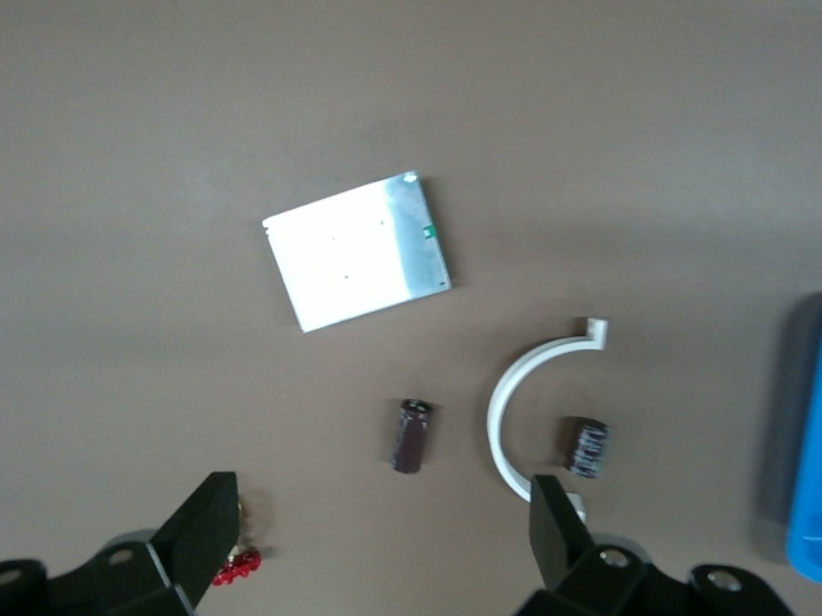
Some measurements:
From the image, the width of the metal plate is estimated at 0.13 metres.
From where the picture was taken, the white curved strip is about 0.42 metres away.
